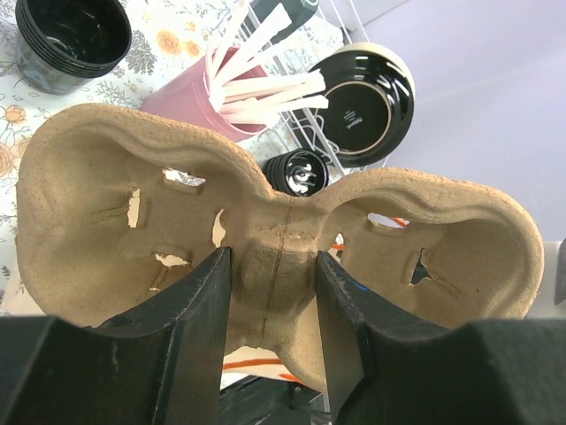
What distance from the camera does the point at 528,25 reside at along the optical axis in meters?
0.657

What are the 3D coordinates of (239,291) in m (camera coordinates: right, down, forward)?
(-0.015, 0.032, 0.144)

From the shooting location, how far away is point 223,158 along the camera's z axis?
12.5 centimetres

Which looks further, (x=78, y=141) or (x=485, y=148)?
(x=485, y=148)

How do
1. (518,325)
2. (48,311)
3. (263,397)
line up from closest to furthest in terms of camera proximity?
(518,325) → (48,311) → (263,397)

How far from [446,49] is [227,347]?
840 millimetres

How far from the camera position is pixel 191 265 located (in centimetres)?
17.6

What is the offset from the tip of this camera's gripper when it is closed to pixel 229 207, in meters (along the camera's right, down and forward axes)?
(-0.020, -0.022, 0.007)

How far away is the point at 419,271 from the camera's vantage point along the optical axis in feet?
0.611

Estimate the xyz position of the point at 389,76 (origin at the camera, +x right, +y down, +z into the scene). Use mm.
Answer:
(195, -238, 591)

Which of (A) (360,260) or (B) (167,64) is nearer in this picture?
(A) (360,260)

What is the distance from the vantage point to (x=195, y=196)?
163 millimetres

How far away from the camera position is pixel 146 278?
0.176 metres

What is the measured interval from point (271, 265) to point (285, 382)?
54.9 cm

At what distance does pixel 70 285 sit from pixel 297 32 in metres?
0.731

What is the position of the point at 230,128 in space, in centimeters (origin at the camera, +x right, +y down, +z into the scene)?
(-5.0, -9.5, 38.0)

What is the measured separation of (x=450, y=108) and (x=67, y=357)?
2.838 ft

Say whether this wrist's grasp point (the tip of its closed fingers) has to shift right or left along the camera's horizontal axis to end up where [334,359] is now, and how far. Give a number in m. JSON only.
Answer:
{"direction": "right", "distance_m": 0.017}

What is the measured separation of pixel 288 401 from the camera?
61.2 centimetres

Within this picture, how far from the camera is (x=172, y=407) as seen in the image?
67 mm

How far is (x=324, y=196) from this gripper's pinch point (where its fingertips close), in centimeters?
3.8

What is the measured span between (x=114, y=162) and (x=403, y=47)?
0.859 metres

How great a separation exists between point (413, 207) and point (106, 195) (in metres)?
0.132

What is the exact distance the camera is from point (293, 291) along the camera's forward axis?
14.0cm

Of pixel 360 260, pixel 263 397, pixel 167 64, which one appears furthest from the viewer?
pixel 263 397

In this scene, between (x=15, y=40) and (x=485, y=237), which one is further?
(x=15, y=40)

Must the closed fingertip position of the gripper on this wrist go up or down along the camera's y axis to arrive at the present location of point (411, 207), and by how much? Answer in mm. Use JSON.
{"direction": "up", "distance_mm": 21}
